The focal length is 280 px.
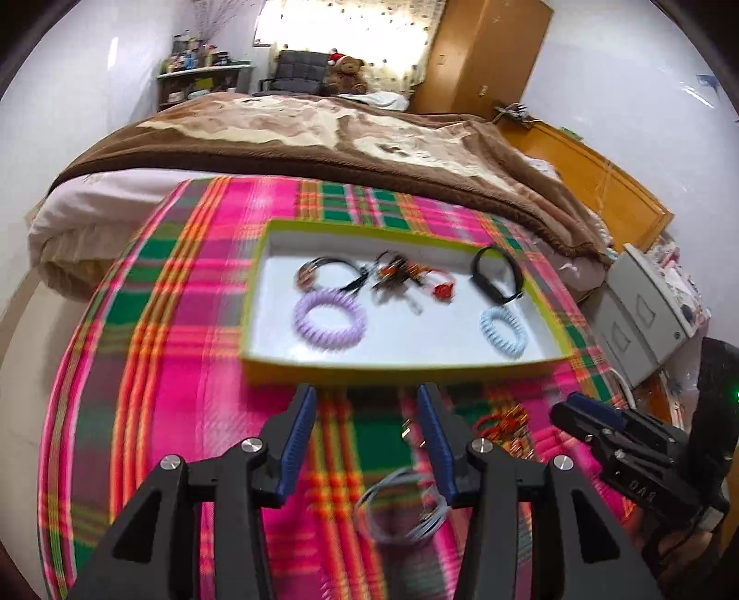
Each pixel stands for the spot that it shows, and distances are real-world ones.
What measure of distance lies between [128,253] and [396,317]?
271 millimetres

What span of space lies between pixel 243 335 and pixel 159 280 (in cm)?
12.5

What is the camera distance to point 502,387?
0.708ft

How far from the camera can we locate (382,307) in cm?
23.9

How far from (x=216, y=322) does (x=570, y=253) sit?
0.87 m

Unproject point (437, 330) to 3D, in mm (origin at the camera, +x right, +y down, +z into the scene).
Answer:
(62, 10, 238)

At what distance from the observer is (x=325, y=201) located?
339 mm

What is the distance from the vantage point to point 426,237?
0.920 feet

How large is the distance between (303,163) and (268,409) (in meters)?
0.46

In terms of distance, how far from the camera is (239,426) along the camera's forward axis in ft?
0.49

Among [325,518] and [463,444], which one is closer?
[463,444]

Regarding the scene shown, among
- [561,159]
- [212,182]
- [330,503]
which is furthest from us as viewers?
[561,159]

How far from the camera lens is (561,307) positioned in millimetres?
326

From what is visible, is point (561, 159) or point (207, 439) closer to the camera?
point (207, 439)

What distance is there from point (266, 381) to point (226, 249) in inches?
5.86

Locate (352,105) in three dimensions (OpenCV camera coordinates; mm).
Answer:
(-77, -1262, 1347)

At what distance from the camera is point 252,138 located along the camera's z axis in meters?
0.59

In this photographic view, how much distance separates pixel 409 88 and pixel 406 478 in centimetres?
276.8

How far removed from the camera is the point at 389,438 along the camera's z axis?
16.9 centimetres

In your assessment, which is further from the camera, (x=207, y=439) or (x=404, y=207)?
(x=404, y=207)

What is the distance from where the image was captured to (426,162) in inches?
32.24

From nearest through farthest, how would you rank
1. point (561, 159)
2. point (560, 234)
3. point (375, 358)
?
point (375, 358), point (560, 234), point (561, 159)

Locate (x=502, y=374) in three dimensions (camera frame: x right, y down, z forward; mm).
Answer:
(109, 45, 205)
